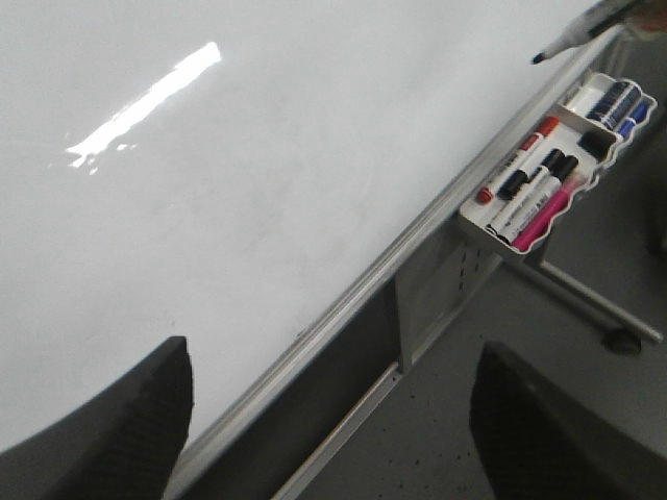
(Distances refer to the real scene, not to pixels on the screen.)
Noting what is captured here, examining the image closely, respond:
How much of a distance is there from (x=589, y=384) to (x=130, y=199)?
1110 mm

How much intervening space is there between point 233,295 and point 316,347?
2.74 inches

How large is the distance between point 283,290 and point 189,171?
0.10 metres

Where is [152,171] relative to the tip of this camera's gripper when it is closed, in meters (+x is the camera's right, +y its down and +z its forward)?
(-0.099, -0.065, 0.167)

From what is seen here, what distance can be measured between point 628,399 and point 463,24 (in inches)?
39.71

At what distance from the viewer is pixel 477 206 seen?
1.858 ft

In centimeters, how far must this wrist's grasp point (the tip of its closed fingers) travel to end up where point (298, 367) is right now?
23.4

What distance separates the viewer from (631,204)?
1.31 m

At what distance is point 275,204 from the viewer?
32.3 centimetres

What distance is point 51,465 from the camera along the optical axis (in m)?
0.07

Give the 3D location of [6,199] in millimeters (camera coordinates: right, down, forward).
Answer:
(-158, -14, 251)

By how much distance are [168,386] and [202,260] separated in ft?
0.70

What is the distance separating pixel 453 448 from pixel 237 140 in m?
0.97

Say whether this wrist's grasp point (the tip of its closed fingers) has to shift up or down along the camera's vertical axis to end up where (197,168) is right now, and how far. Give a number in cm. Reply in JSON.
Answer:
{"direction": "up", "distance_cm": 6.8}

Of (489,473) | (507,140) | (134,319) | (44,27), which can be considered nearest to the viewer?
(489,473)

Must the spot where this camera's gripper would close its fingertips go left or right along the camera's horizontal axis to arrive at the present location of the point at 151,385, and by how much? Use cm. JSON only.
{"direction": "left", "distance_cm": 3.1}

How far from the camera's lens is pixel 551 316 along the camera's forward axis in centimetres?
119.6

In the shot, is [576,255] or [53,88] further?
[576,255]

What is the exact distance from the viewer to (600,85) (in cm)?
66.7

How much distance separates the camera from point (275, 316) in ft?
1.09

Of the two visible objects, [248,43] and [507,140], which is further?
[507,140]

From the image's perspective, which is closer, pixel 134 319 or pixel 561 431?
pixel 561 431

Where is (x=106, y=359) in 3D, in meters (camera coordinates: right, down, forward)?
(-0.124, 0.072, 0.284)

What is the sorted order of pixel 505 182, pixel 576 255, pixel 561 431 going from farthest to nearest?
pixel 576 255
pixel 505 182
pixel 561 431

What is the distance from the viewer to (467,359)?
116.8 cm

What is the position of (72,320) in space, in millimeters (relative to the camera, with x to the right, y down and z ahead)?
(-137, 48, 272)

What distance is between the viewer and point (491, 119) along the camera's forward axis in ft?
1.34
